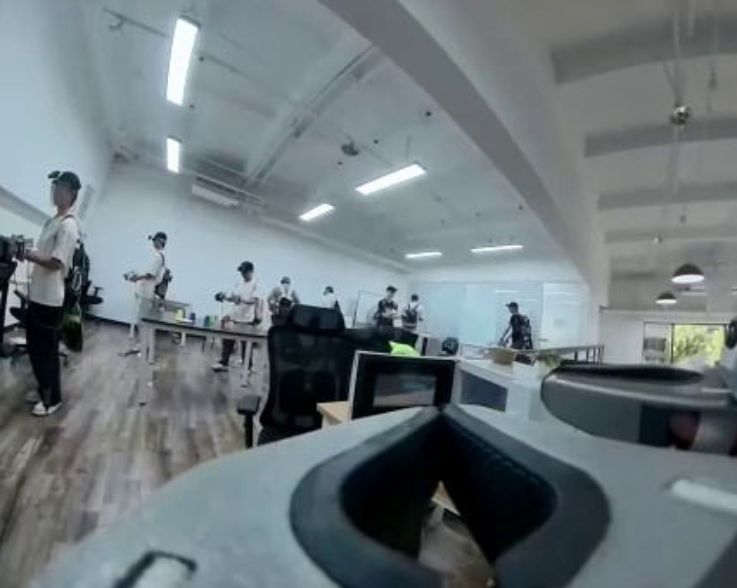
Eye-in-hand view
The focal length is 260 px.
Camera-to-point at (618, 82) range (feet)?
4.3 feet

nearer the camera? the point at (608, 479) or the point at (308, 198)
The point at (608, 479)

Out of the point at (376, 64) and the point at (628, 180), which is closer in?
The point at (376, 64)

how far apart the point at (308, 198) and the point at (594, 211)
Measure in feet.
18.4 feet

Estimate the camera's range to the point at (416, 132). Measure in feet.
10.1 feet

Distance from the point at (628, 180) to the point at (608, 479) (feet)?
15.4 feet

